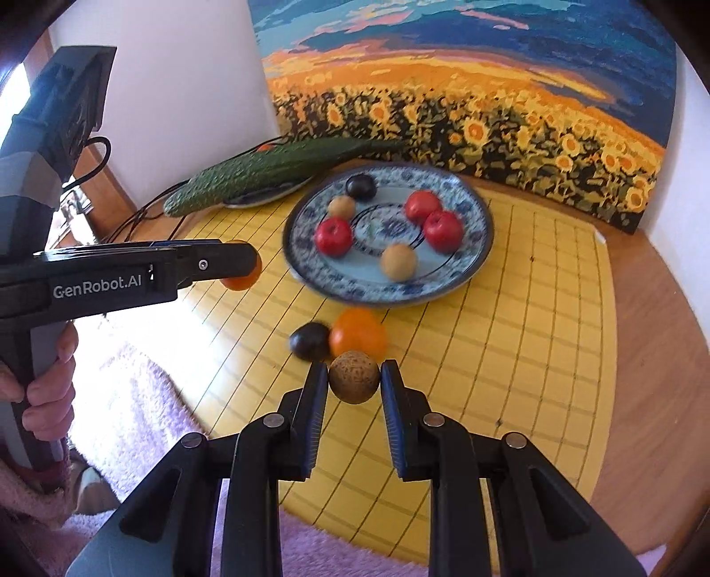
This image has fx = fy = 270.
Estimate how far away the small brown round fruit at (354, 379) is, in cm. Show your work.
Physical size ~ 2.4 cm
Edges: (354, 350), (354, 404)
Size in the image = 404 - 350 = 54 px
Distance from the camera = focal length * physical size / size in the image = 270 * 2.4 / 54 = 12.0 cm
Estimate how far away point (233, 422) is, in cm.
15.8
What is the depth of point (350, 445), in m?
0.141
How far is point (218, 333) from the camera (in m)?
0.202
